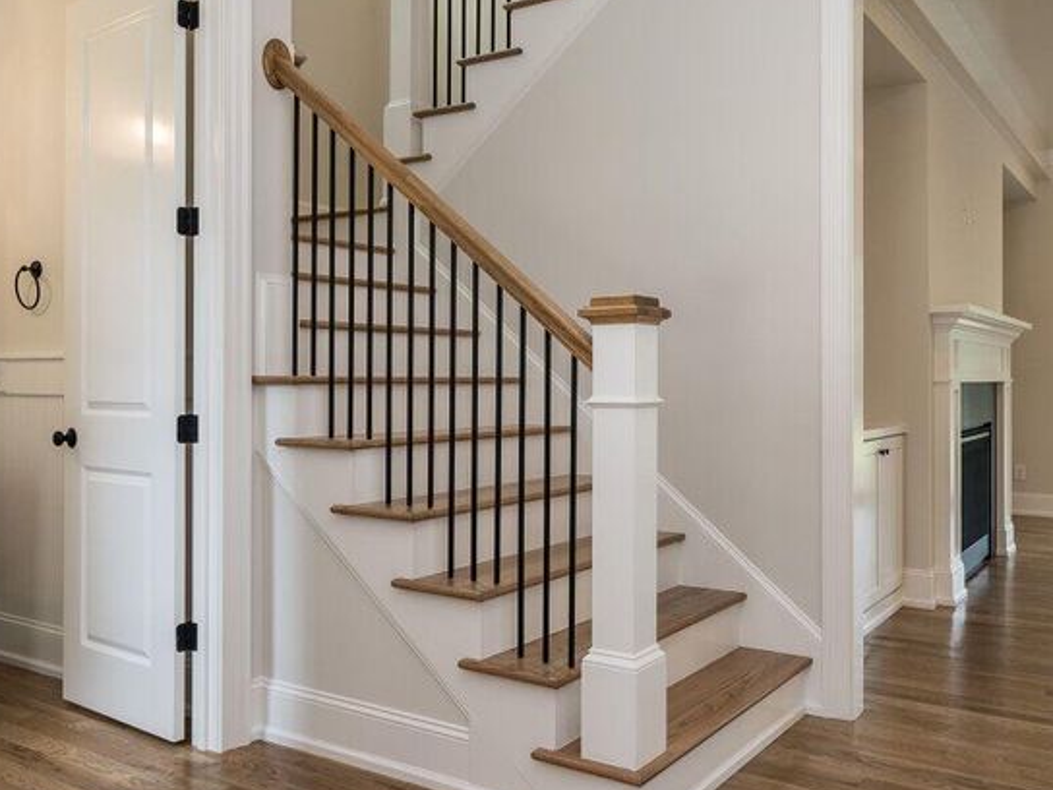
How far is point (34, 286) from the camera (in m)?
3.777
